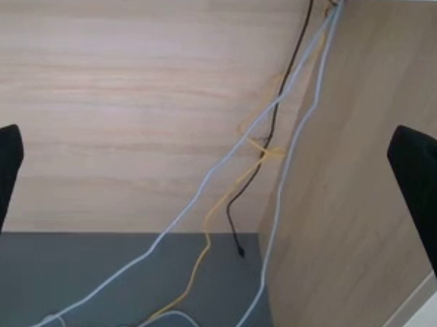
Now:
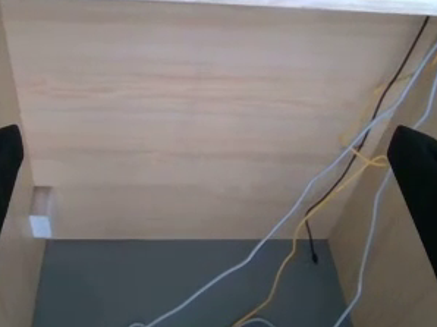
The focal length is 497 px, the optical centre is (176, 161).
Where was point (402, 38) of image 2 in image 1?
[291, 26]
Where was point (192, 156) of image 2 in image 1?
[103, 146]
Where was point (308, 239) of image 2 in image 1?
[231, 233]
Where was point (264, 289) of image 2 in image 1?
[186, 282]
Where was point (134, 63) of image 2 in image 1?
[25, 52]
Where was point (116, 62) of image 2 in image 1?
[7, 51]
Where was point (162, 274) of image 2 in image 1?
[84, 266]
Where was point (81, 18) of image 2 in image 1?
out of view
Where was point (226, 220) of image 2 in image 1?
[151, 213]
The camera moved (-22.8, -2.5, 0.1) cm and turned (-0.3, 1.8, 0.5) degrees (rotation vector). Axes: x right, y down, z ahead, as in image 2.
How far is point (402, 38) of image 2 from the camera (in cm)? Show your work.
In image 1: (291, 26)
Lens distortion: small
With the camera's turn undone = (291, 26) rotated by (0.3, -1.8, -0.5) degrees = (274, 23)
Parallax in x = 274 - 402 = -128 px
Pixels from centre = 274 - 176 = 98 px
Depth = (focal length · move right - pixels from centre · move ahead) / parallax = (497 · (-22.8) - 98 · 0.1) / (-128) = (-11331.6 - 9.8) / (-128) = -11341.4 / (-128) = 88.6 cm
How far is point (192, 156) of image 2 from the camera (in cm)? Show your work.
In image 1: (103, 146)
Lens distortion: small
With the camera's turn undone = (103, 146) rotated by (0.3, -1.8, -0.5) degrees = (87, 144)
Parallax in x = 87 - 192 = -105 px
Pixels from centre = 87 - 176 = -89 px
Depth = (focal length · move right - pixels from centre · move ahead) / parallax = (497 · (-22.8) - (-89) · 0.1) / (-105) = (-11331.6 - (-8.9)) / (-105) = -11322.7 / (-105) = 107.8 cm
